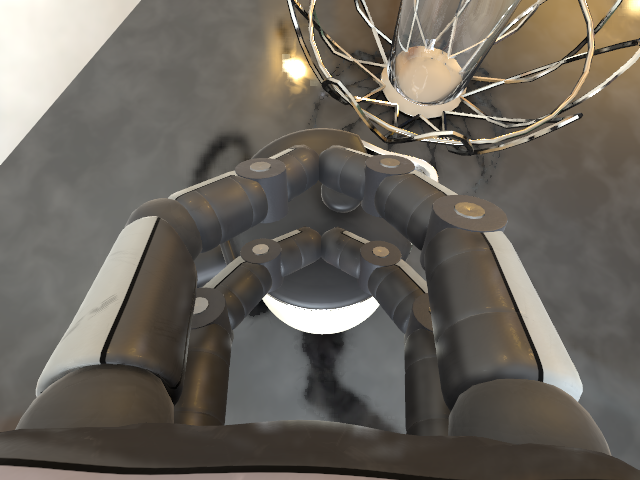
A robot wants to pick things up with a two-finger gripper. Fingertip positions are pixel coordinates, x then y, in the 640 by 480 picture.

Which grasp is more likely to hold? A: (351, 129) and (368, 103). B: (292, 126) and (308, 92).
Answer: A

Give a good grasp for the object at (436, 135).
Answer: [[382, 151], [396, 123]]

